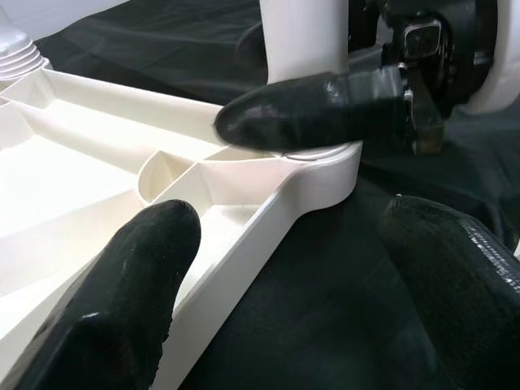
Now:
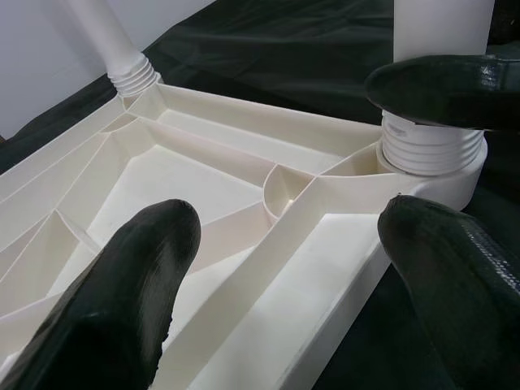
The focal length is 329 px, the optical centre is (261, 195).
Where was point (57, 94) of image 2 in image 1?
out of view
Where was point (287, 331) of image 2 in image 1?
hidden
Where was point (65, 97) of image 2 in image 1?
out of view
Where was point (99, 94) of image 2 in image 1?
out of view
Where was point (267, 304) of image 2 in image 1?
hidden
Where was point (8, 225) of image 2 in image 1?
out of view
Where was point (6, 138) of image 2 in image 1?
out of view
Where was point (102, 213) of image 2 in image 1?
out of view
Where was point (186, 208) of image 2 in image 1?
on the gripper
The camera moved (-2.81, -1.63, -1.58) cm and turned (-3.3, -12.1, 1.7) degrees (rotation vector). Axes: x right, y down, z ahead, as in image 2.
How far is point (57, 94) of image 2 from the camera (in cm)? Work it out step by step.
Match in image 1: out of view, so can't triangulate
Depth by eye ~ 53.2 cm
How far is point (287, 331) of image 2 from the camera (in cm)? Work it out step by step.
Match in image 1: hidden, so can't triangulate
Depth by eye ~ 14.8 cm
